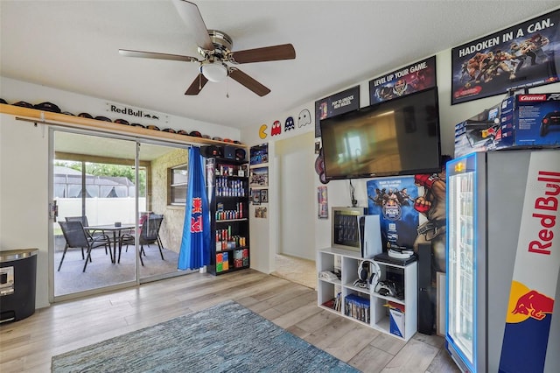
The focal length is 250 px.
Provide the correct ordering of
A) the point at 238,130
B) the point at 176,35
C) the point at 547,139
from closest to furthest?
the point at 547,139
the point at 176,35
the point at 238,130

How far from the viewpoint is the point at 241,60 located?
1.98 meters

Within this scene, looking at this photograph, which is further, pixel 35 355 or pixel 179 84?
pixel 179 84

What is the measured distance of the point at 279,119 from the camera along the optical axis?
13.3 ft

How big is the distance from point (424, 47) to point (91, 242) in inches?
184

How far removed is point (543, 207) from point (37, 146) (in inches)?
186

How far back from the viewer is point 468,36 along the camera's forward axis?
6.97 ft

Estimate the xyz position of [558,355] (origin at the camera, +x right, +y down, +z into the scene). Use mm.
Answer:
(1576, 957, 1404)

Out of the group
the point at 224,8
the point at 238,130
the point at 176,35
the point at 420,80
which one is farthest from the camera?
the point at 238,130

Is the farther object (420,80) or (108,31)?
(420,80)

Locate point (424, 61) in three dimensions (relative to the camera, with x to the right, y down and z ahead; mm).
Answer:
(1423, -1226, 2441)

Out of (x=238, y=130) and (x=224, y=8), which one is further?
(x=238, y=130)

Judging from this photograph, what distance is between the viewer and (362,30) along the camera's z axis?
80.0 inches

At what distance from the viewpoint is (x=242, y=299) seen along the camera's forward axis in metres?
3.15

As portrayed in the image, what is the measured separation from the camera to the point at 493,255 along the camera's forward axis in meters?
1.53

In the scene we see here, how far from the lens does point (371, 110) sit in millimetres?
2500

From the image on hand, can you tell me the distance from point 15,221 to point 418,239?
14.4ft

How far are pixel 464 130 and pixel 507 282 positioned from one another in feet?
3.66

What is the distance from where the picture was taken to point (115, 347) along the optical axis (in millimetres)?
2154

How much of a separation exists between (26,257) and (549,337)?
176 inches

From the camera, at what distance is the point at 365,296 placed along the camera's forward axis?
274 cm

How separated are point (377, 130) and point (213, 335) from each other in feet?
8.30

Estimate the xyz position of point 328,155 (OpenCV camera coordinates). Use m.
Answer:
(0.58, -0.37, 2.97)
